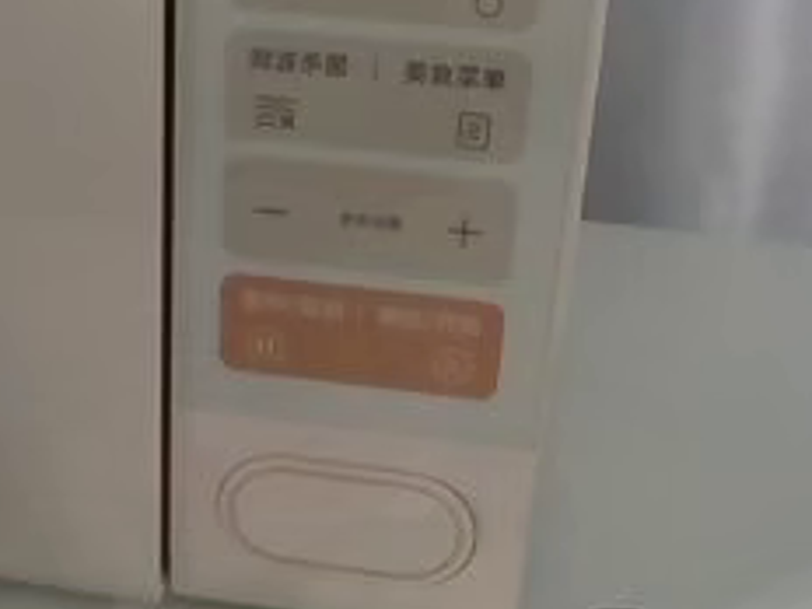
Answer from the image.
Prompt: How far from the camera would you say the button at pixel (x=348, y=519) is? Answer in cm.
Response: 30.4

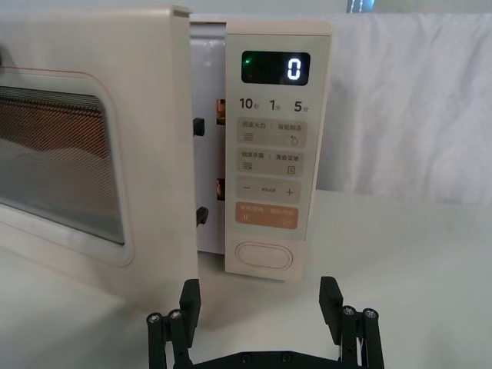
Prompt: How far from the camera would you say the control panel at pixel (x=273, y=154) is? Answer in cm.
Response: 26.1

